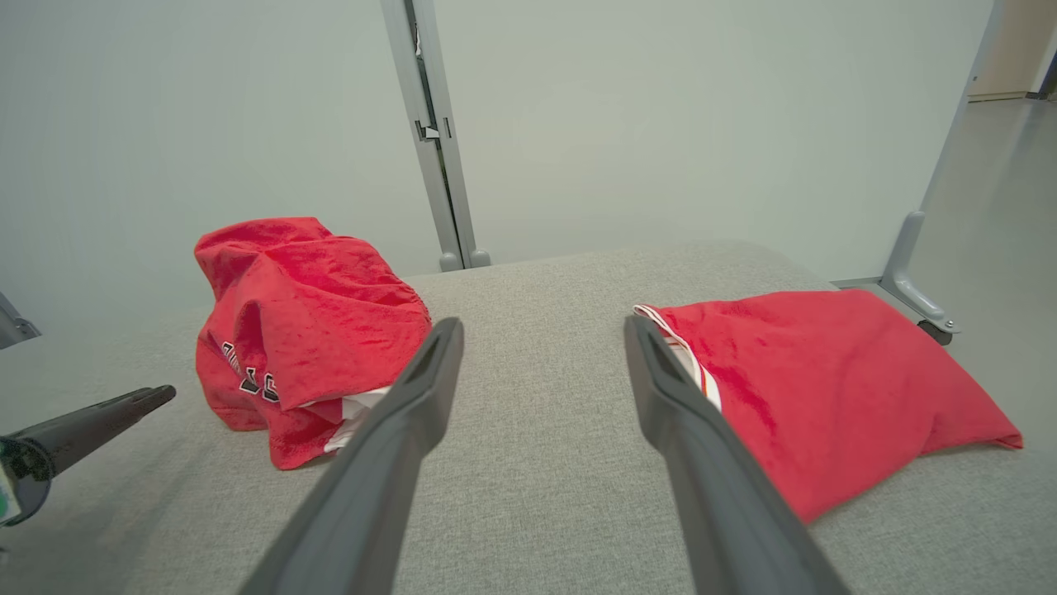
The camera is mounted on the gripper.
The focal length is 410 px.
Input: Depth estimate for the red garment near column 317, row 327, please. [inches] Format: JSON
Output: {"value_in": 10.5}
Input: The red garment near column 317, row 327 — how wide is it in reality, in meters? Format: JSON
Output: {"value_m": 0.169}
